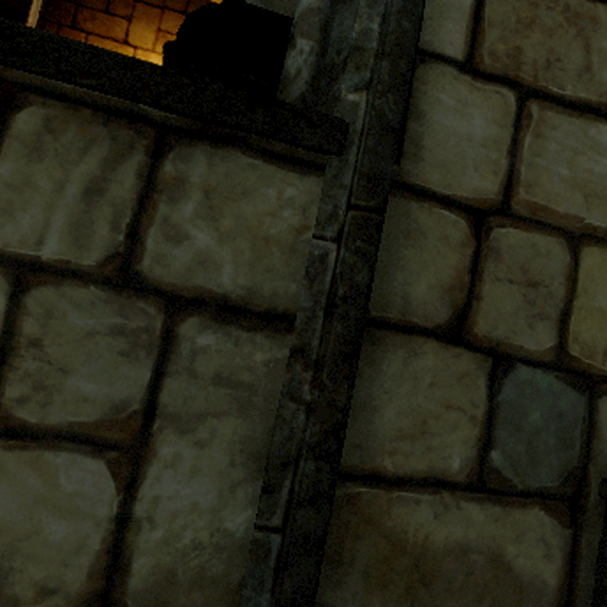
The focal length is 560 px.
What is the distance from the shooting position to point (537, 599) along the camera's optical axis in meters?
1.49

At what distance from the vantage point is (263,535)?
4.30 feet

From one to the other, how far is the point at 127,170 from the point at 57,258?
234 mm

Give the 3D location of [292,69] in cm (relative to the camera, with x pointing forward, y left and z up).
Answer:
(130, 3, 57)

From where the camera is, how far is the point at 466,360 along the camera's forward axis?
1430 millimetres

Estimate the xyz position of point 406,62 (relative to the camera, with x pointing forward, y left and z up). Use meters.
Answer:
(1.29, -0.25, 0.59)

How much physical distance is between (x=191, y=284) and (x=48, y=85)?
0.51 metres

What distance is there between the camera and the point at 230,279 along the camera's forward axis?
128 cm

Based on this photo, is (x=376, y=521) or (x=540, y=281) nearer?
(x=376, y=521)

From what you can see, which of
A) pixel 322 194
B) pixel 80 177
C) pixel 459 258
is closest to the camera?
pixel 80 177

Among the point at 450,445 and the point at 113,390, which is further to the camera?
the point at 450,445

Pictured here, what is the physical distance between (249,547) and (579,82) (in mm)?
1453

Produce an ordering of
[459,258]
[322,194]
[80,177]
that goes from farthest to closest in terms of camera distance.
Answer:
1. [459,258]
2. [322,194]
3. [80,177]

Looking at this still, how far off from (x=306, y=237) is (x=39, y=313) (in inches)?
22.8

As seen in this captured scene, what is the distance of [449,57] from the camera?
138 centimetres

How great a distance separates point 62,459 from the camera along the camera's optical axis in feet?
4.02

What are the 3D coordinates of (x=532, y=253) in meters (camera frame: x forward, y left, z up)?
(1.46, -0.61, 0.14)

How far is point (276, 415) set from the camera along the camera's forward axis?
1316mm

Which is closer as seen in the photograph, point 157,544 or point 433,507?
point 157,544

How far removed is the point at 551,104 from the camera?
1448 mm

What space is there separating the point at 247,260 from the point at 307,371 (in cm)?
29

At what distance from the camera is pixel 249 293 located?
130 cm

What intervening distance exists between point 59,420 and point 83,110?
2.12 feet
